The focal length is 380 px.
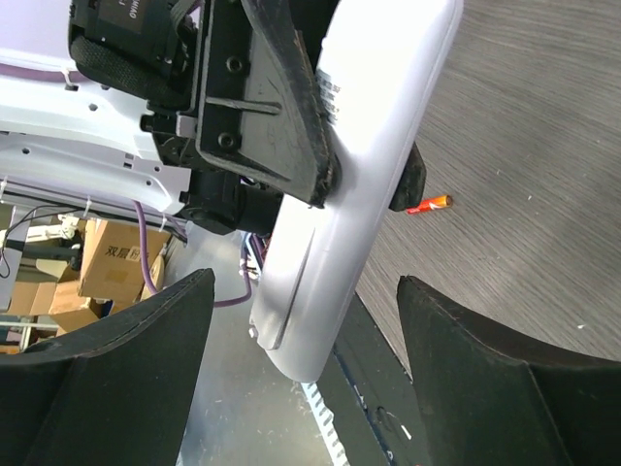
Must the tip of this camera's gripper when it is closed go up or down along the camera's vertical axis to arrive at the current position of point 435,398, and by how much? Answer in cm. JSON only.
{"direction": "down", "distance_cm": 2.7}

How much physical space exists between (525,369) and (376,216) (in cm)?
6.3

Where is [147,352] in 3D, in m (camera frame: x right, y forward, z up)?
(-0.038, 0.088, -0.028)

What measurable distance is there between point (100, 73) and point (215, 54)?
10.9 cm

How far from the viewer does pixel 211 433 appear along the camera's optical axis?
0.568m

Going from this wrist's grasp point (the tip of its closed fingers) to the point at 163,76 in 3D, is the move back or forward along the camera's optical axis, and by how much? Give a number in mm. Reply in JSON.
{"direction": "forward", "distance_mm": 69}

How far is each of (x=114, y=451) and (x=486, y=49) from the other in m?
0.381

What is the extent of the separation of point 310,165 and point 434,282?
25.5 cm

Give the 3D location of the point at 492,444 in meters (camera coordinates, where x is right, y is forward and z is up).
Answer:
(0.035, 0.072, -0.041)

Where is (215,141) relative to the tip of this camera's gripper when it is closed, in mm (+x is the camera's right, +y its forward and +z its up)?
(-37, 7, 56)

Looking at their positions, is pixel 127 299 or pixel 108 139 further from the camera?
pixel 127 299

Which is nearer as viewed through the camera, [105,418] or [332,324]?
[105,418]

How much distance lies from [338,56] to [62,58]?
256mm

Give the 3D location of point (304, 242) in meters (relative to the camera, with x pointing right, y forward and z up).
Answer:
(-0.003, 0.126, -0.003)

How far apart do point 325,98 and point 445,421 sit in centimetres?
9.2

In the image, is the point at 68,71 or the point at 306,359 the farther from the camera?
the point at 68,71

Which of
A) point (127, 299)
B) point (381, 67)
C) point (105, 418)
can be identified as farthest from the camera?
point (127, 299)

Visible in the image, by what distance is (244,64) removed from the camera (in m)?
0.152

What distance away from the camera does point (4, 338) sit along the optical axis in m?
3.506

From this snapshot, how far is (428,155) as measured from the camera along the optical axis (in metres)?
0.359

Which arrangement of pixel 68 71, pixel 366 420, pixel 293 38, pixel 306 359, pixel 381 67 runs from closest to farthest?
pixel 381 67, pixel 293 38, pixel 306 359, pixel 68 71, pixel 366 420

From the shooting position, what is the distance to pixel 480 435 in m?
0.075

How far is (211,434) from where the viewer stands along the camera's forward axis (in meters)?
0.568

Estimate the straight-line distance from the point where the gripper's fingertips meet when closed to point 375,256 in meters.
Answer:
0.246

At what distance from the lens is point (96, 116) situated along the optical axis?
0.882 feet

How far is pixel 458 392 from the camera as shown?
0.086m

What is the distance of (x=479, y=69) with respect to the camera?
0.333m
